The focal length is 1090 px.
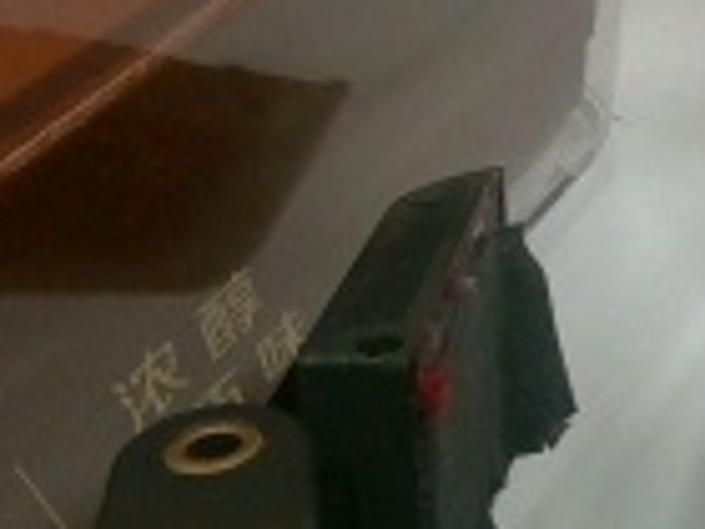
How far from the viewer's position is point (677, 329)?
5.14 inches

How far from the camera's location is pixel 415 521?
6.6 cm

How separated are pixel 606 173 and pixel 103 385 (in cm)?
8.1

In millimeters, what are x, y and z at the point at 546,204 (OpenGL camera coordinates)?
(26, 8, -143)

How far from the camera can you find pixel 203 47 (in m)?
0.083

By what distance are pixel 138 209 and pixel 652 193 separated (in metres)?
0.081

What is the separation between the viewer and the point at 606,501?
11.9cm

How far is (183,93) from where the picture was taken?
0.083 m

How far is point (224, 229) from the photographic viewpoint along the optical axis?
9.3 centimetres

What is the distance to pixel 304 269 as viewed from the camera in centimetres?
9.4

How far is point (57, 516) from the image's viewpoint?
87 millimetres

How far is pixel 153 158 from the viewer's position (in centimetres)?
8.4

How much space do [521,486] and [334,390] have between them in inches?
2.42

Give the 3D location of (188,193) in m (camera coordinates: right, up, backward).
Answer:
(-0.012, 0.005, -0.089)

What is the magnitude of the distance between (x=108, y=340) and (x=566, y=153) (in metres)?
0.072

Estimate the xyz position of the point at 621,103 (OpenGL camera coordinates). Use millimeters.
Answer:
(39, 24, -155)
